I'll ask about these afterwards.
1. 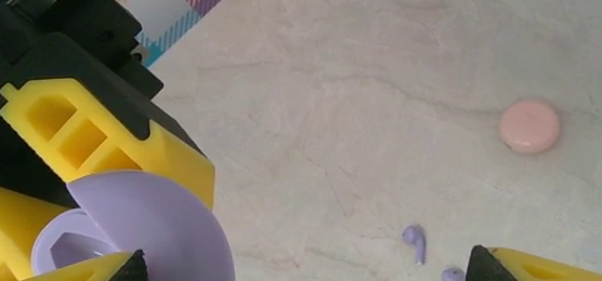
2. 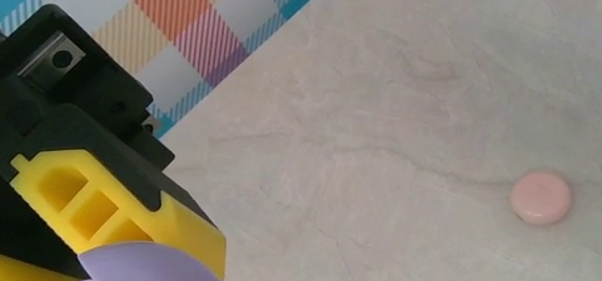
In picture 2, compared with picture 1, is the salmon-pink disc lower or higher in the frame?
Lower.
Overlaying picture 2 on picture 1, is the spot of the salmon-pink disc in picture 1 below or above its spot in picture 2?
Above.
